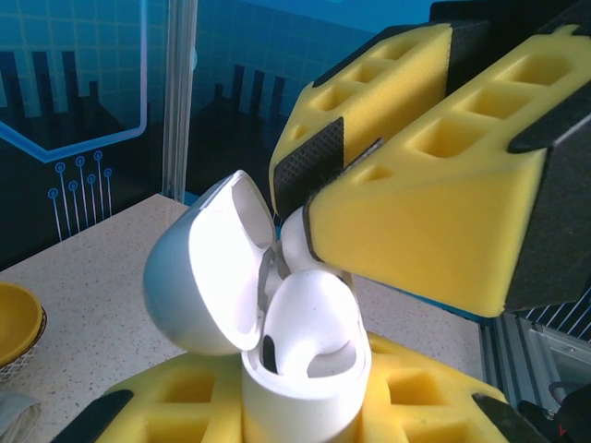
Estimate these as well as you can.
- Estimate the real-world distance between the surface at (365, 80) and the surface at (39, 142). Answer in metres. Reply in plain English.
- Somewhere around 0.578 m.
- Estimate the real-world distance between the surface at (106, 310) and the surface at (87, 135). Answer in metres. Reply in plain English.
- Somewhere around 0.292 m.
- Estimate the real-world distance between the surface at (93, 358) and the surface at (77, 243). Answer in metres. Reply in plain English.
- Somewhere around 0.248 m.
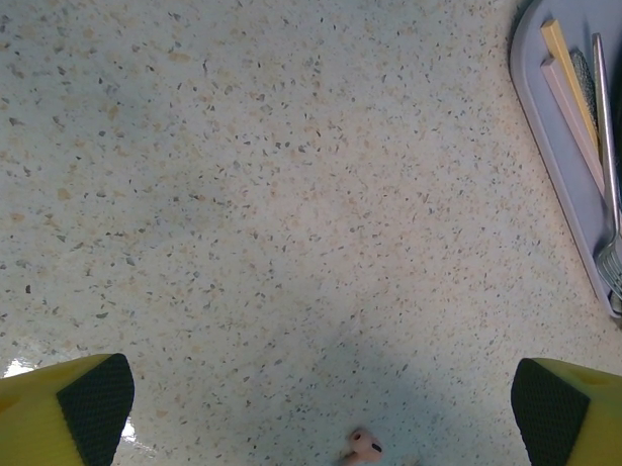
- Estimate the real-world distance between the surface at (262, 94) and the surface at (39, 372). Answer in metres. Reply in plain English.
- Somewhere around 0.134 m.
- Estimate the real-world distance between the surface at (29, 405) and the surface at (209, 145). Answer in metres. Reply in plain English.
- Somewhere around 0.121 m.
- Estimate the real-world distance between the surface at (57, 11) and the surface at (492, 374). Answer in metres. Reply in plain English.
- Somewhere around 0.346 m.
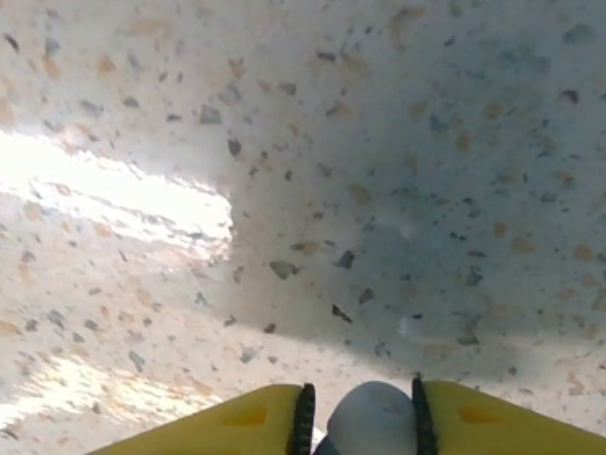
- Estimate the real-world distance between the surface at (536, 120) and the surface at (340, 367). Answer in metres. Reply in plain English.
- Somewhere around 0.052 m.
- Estimate the real-world distance between the surface at (345, 280) and the surface at (183, 242). Answer in metres. Reply in plain English.
- Somewhere around 0.026 m.
- Estimate the real-world distance between the surface at (165, 234) and the surface at (463, 5). Answer in metres. Reply in plain English.
- Somewhere around 0.055 m.
